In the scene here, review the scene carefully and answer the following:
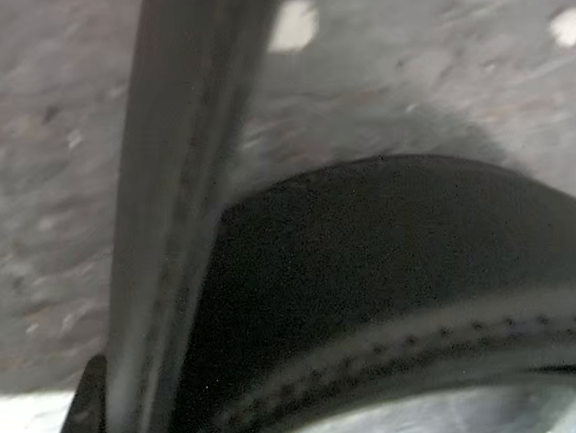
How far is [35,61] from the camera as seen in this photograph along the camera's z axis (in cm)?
6.2

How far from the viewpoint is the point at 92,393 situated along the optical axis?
0.081m

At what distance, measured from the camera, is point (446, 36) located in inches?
3.39

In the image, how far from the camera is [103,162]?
0.245 feet

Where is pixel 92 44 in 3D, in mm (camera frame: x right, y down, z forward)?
(-26, -22, 64)

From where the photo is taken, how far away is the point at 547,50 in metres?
0.096

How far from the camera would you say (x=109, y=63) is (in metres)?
0.067

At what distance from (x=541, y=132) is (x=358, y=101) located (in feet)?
0.125

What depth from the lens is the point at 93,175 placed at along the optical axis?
0.248 feet

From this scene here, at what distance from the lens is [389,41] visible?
8.3 cm

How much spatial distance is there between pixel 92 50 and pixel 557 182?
9.2 centimetres

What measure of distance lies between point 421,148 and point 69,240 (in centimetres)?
6.2

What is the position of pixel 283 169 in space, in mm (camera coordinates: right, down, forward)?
(-1, -8, 88)

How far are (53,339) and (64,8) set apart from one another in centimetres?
5.6

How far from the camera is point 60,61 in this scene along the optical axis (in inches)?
2.51

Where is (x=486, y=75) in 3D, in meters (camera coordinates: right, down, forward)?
(0.032, -0.023, 0.094)
